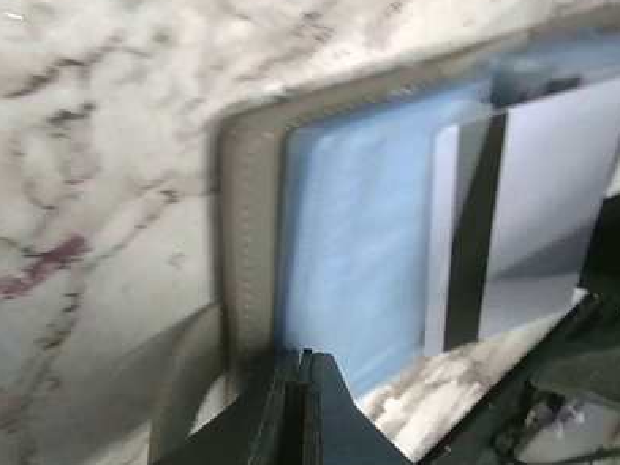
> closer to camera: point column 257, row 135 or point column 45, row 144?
Point column 45, row 144
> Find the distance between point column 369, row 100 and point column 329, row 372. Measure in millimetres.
57 mm
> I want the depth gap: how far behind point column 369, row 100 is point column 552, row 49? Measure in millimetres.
37 mm
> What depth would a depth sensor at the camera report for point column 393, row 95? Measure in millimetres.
138 mm
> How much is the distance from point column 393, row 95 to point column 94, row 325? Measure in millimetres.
78 mm
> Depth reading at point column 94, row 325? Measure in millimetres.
113 mm
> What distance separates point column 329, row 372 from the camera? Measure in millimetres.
123 mm
